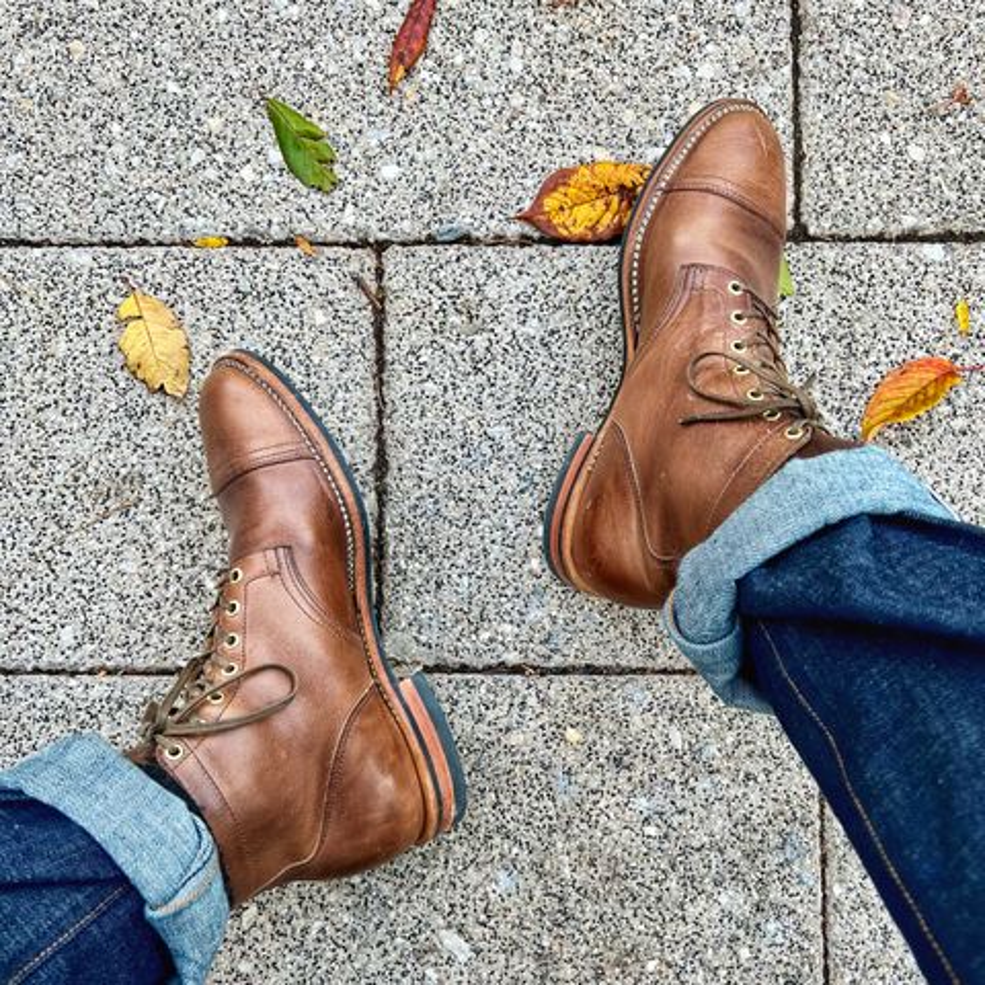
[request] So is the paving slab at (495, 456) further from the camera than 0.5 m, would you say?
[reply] yes
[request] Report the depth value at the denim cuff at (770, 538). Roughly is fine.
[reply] 0.79 m
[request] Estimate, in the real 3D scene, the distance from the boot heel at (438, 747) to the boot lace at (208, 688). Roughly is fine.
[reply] 0.14 m
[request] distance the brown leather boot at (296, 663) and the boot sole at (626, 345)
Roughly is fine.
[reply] 0.27 m
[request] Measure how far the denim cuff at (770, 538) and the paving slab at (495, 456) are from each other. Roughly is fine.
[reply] 0.26 m
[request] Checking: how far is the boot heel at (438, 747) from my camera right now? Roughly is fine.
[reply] 0.97 m
